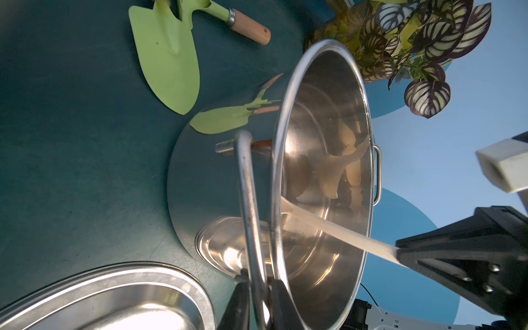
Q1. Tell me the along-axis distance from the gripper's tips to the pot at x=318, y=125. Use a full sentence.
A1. Only counting the approach direction, the pot at x=318, y=125 is forward of the fingertip plane by 21 cm.

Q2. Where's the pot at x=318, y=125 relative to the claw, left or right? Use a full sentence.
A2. The side of the gripper that the pot at x=318, y=125 is on is the right.

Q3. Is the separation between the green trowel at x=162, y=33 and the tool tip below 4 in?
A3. No

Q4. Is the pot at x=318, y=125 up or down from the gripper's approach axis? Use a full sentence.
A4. In the gripper's own frame, pointing straight at the pot at x=318, y=125 requires the gripper to move up.

